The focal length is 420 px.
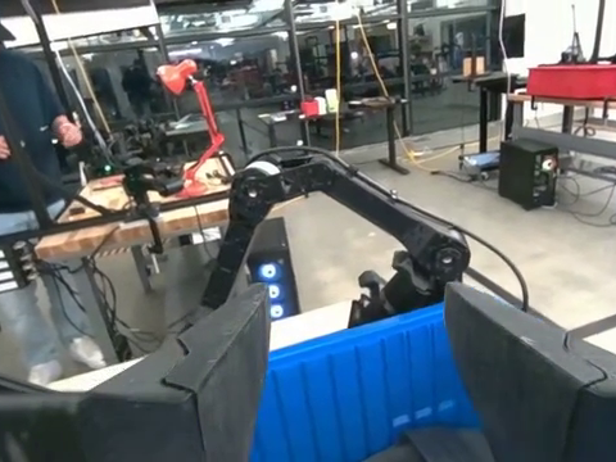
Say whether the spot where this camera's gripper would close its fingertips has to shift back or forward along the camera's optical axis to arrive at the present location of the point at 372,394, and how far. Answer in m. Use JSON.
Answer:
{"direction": "forward", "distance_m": 0.381}

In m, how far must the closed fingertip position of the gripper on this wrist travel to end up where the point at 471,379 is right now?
0.03

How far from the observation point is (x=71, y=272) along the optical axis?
1614 mm

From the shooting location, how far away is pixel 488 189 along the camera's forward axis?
3.77 metres

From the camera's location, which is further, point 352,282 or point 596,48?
point 596,48

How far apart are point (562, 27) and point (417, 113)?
74.70 inches

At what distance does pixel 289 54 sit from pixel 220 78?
81.8 cm

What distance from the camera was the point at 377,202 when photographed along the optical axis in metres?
0.51

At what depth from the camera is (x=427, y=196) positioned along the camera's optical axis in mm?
3821

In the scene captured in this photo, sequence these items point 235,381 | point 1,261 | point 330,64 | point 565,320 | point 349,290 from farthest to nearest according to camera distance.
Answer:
1. point 330,64
2. point 349,290
3. point 565,320
4. point 1,261
5. point 235,381

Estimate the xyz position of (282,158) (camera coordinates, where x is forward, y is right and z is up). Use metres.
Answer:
(0.564, -0.033, 0.097)

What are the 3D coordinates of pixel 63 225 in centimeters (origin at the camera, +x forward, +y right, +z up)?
(164.3, -93.8, 2.2)

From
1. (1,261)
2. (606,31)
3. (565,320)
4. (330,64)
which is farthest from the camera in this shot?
(330,64)

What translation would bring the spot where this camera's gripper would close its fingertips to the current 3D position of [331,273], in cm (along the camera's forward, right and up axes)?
(263.9, 14.3, -26.3)

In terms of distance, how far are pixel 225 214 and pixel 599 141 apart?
2.74m

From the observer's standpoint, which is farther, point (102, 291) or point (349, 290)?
point (349, 290)

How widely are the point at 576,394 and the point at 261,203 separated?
1.605ft

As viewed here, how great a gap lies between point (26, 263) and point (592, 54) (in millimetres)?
4194

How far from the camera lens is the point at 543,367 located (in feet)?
0.22

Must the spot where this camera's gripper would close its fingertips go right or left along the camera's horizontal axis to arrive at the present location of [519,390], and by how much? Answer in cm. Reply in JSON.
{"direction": "right", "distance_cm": 2.2}

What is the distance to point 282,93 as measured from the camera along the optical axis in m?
4.69

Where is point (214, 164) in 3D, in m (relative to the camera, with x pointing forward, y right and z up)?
(2.291, -0.501, 0.359)

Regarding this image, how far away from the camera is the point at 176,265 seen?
3.02 meters

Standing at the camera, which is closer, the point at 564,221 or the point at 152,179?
the point at 152,179

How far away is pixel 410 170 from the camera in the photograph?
4701mm

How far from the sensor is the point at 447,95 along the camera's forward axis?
198.95 inches

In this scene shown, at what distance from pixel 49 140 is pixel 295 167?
5.241ft
